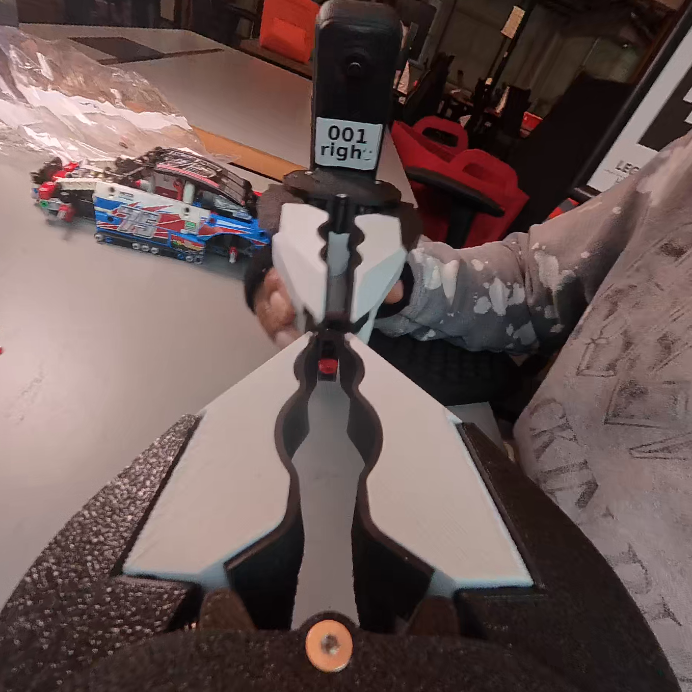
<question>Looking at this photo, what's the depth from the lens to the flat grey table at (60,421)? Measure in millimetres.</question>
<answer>Its depth is about 226 mm.</answer>
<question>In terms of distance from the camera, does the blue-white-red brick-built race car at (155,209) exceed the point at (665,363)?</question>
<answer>yes</answer>
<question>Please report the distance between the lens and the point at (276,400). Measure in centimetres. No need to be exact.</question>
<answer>About 10 cm.</answer>
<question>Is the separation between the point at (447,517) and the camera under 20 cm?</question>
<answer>yes</answer>
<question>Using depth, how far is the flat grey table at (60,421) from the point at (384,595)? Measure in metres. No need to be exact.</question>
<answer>Just about 0.23 m.</answer>
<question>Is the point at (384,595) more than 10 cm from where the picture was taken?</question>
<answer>no</answer>
